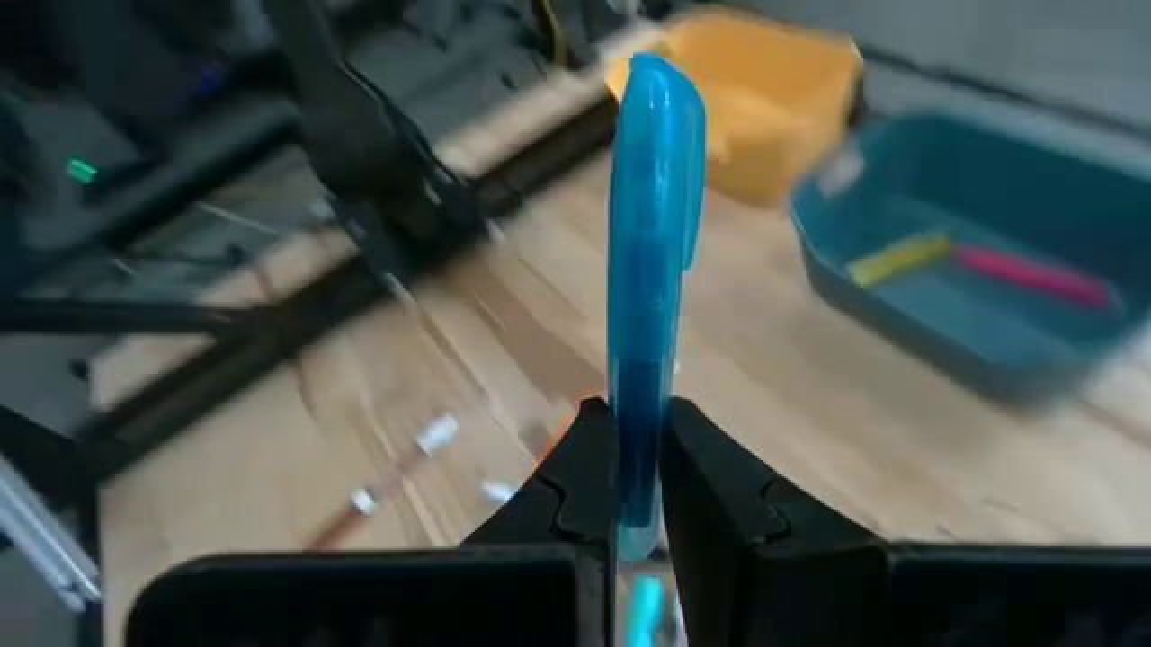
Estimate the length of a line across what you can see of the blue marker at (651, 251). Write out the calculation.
Actual span ≈ 8.6 cm
Edge pixels: (629, 560), (666, 61)
Apparent span = √((666 − 629)² + (560 − 61)²) = 500 px
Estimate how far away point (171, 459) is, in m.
0.505
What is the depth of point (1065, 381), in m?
0.301
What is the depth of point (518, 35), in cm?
288.7
